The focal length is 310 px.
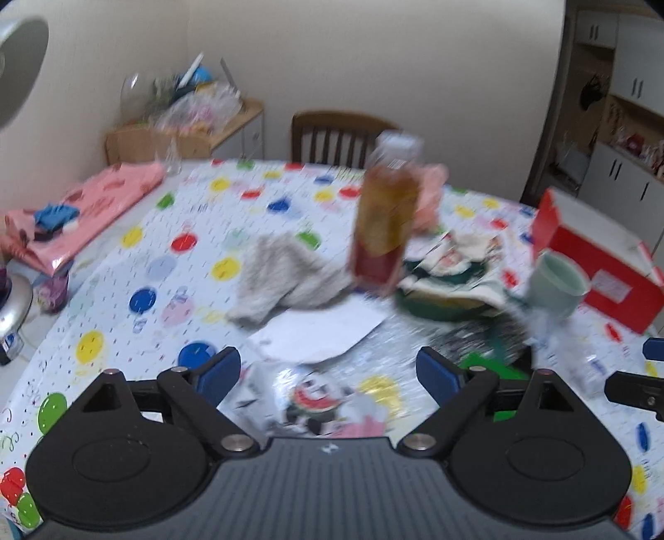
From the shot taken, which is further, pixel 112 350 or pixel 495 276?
pixel 495 276

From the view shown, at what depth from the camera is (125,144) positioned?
649mm

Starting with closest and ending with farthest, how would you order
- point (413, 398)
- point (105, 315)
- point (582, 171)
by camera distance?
point (413, 398), point (105, 315), point (582, 171)

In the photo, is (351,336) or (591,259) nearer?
(351,336)

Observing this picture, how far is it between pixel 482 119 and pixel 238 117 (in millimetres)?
1010

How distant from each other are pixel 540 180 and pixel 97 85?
11.545 ft

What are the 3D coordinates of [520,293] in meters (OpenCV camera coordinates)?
(0.290, 0.026, 0.407)

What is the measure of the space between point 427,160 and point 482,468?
140.4 centimetres

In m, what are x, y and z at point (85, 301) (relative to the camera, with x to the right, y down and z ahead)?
(-0.324, 0.034, 0.318)

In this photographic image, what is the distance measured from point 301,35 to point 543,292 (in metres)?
1.212

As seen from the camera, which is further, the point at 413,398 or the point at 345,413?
the point at 413,398

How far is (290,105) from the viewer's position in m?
1.145

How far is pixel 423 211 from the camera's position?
45.8 cm

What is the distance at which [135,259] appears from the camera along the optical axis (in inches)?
15.40

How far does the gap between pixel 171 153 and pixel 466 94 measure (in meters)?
1.155

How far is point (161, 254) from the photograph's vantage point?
1.331ft

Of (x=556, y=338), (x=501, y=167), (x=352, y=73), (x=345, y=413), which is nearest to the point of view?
(x=345, y=413)

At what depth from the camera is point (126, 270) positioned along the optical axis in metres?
0.372

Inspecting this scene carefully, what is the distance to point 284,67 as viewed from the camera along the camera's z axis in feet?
3.413

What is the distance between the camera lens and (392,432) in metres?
0.244

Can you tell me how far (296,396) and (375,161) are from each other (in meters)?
0.233

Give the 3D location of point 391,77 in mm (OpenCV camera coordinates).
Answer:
(253, -800, 1051)

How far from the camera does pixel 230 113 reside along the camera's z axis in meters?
0.816
